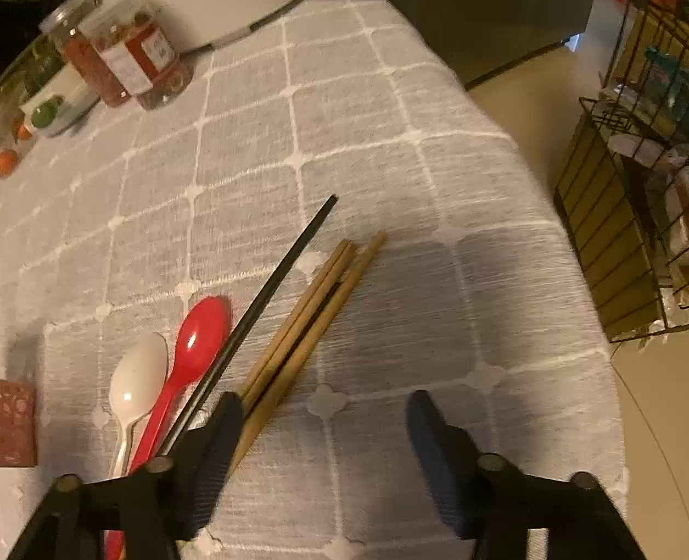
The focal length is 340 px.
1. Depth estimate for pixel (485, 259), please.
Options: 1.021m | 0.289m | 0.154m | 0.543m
0.154m
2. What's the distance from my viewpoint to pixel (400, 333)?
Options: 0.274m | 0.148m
0.148m
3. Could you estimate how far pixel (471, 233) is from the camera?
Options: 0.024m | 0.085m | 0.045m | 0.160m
0.160m
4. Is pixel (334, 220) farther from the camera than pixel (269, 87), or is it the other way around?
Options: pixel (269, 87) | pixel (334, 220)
pixel (269, 87)
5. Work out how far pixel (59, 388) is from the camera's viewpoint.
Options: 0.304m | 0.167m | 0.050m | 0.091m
0.167m
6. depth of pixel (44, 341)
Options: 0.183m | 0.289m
0.183m
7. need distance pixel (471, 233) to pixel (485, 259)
0.015m
